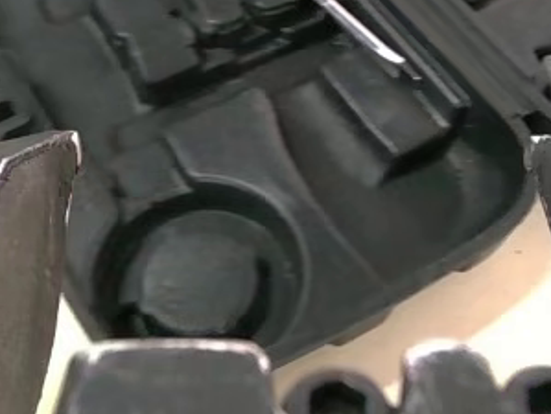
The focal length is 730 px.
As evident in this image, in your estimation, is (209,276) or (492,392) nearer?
(492,392)

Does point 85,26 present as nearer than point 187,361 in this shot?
No

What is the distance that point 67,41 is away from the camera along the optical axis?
0.860 ft

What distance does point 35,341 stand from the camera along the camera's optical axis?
8.0 centimetres

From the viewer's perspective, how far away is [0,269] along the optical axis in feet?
0.23

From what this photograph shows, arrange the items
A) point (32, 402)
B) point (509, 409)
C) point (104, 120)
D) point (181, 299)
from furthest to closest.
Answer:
point (104, 120) > point (181, 299) > point (32, 402) > point (509, 409)

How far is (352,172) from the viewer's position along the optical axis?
0.23 m

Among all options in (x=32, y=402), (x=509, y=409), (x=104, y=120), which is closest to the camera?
(x=509, y=409)

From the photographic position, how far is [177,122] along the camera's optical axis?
22.7 cm

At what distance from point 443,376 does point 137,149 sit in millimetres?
185

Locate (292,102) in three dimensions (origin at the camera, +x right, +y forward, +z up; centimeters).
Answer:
(0.6, 24.5, 3.6)

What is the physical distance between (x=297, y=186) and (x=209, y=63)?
64mm

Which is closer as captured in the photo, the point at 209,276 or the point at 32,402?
the point at 32,402

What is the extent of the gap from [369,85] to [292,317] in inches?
3.50

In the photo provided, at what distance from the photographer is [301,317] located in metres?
0.19

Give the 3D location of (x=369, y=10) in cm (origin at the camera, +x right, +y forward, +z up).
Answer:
(3.3, 24.7, 6.8)

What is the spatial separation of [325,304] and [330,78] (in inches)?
3.41

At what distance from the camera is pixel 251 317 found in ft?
0.65

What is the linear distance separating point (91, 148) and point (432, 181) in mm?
111

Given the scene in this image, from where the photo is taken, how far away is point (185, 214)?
214 mm

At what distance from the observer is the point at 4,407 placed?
7.1 cm

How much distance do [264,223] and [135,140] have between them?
0.191 feet

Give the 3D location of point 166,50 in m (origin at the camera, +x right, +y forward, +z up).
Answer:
(-0.036, 0.241, 0.053)
